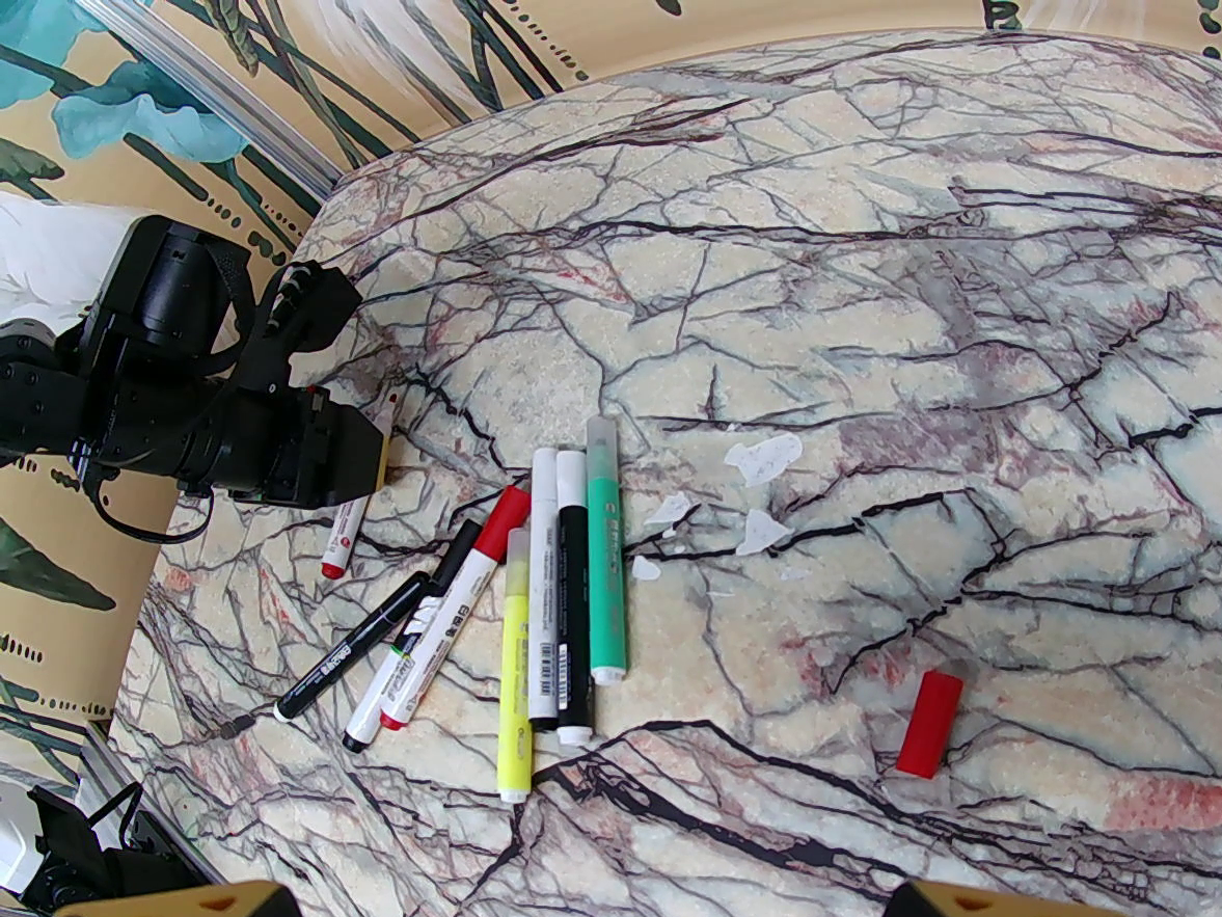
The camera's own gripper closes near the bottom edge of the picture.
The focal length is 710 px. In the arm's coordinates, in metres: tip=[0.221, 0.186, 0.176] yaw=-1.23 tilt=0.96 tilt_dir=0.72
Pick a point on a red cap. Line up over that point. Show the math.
Red cap: at (939, 692)
Spot straight below the gripper: (835, 827)
Offset right in the picture ≈ 0.044 m
Offset up in the picture ≈ 0.045 m
Picture right, in the arm's axes = (cos(yaw), sin(yaw)) = (cos(-1.23), sin(-1.23)) = (0.334, -0.942)
Picture up, in the arm's axes = (-sin(yaw), cos(yaw)) = (0.942, 0.334)
Move = offset right × picture right + offset up × picture up = 0.044 × (0.334, -0.942) + 0.045 × (0.942, 0.334) = (0.057, -0.026) m
Target = tip + move = (0.221, 0.186) + (0.057, -0.026) = (0.278, 0.160) m
Length of the move = √(0.057² + (-0.026)²) = 0.063 m
Already lined up (within 0.02 m)? 0.063 ≥ 0.02, so no
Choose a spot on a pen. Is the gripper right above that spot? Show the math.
Pen: at (361, 729)
Spot straight below the gripper: (835, 827)
Offset right in the picture ≈ -0.242 m
Offset up in the picture ≈ 0.053 m
Picture right, in the arm's axes = (cos(yaw), sin(yaw)) = (cos(-1.23), sin(-1.23)) = (0.334, -0.942)
Picture up, in the arm's axes = (-sin(yaw), cos(yaw)) = (0.942, 0.334)
Move = offset right × picture right + offset up × picture up = -0.242 × (0.334, -0.942) + 0.053 × (0.942, 0.334) = (-0.031, 0.246) m
Target = tip + move = (0.221, 0.186) + (-0.031, 0.246) = (0.190, 0.432) m
Length of the move = √((-0.031)² + 0.246²) = 0.248 m
Lined up (within 0.02 m)? 0.248 ≥ 0.02, so no
